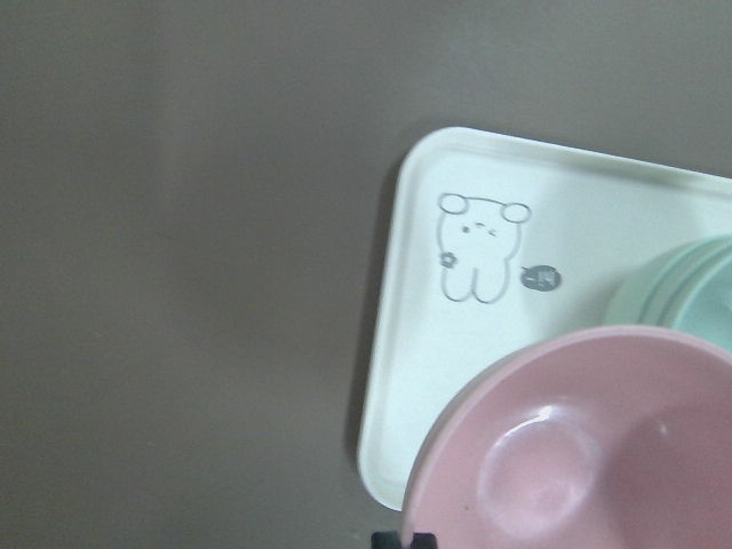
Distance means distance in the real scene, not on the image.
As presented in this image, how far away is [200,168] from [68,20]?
0.091 metres

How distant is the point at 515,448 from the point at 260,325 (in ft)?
0.478

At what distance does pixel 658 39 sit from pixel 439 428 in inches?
12.29

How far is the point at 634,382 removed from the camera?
0.624 ft

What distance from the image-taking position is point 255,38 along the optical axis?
0.907ft

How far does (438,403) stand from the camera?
0.312 meters

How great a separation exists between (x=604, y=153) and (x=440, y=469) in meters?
0.241

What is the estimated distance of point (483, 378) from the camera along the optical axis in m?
0.175

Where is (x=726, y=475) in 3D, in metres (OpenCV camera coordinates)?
(0.128, 0.070, 0.188)

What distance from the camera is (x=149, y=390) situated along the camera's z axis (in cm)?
27.3

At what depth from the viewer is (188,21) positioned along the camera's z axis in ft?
0.877

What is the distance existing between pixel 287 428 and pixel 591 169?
9.45 inches

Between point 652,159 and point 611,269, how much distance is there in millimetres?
78

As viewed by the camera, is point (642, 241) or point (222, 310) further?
point (642, 241)

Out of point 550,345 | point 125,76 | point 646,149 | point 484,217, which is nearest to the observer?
point 550,345

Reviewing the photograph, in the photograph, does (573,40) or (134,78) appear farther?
(573,40)

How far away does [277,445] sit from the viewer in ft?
0.957

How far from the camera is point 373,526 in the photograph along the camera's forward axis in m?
0.308

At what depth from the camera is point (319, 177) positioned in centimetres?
28.9

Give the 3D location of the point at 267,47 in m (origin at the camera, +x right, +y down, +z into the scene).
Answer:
(-0.052, -0.121, 0.278)

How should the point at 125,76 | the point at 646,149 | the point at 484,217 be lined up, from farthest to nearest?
1. the point at 646,149
2. the point at 484,217
3. the point at 125,76

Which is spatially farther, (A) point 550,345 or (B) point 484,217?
(B) point 484,217

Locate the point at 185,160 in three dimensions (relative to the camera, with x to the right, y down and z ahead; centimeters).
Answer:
(-9.2, -6.0, 27.1)
